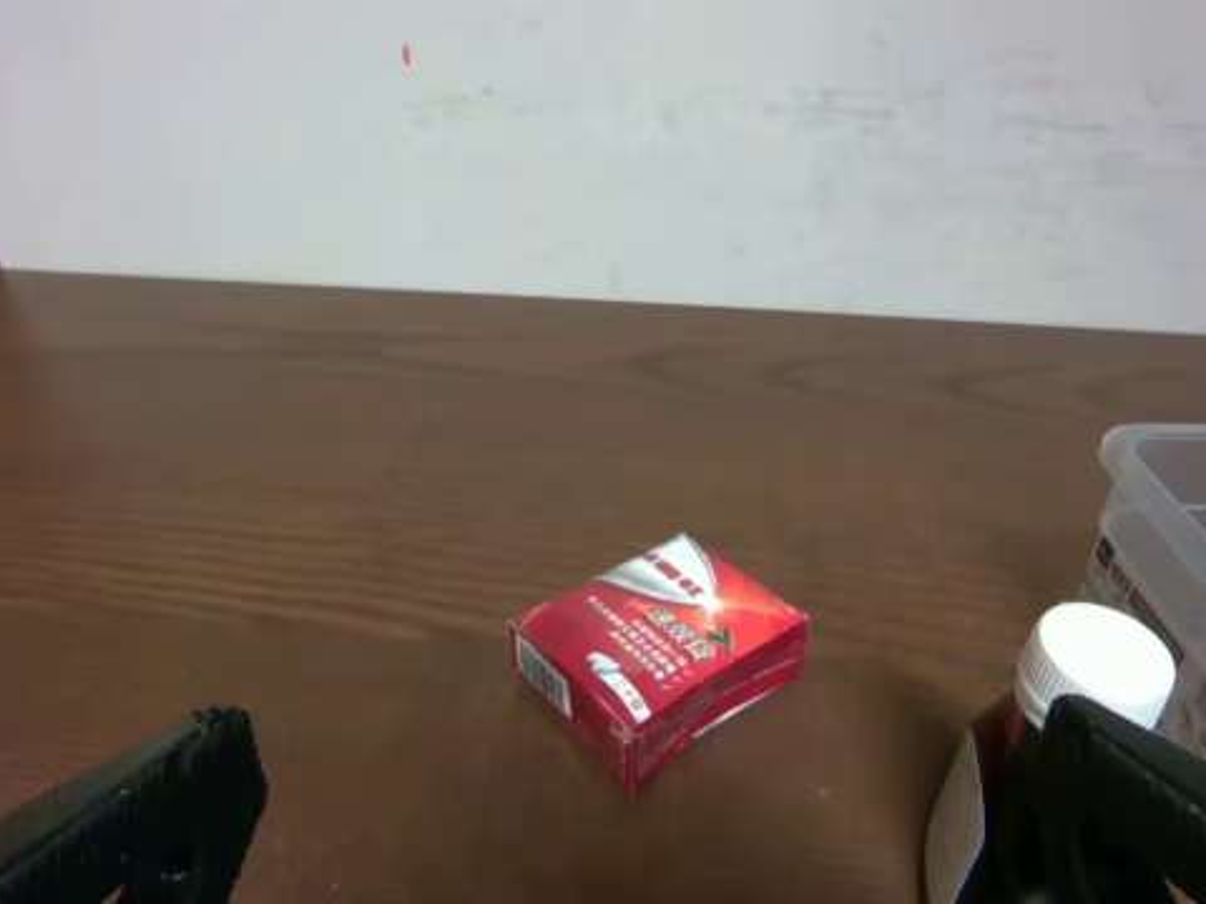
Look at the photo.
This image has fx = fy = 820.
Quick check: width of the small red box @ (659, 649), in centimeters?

8.5 centimeters

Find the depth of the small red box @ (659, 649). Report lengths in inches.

11.0 inches

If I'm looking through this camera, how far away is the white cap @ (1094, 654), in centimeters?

18.3 centimeters

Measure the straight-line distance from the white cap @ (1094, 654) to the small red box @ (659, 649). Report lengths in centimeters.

13.7 centimeters

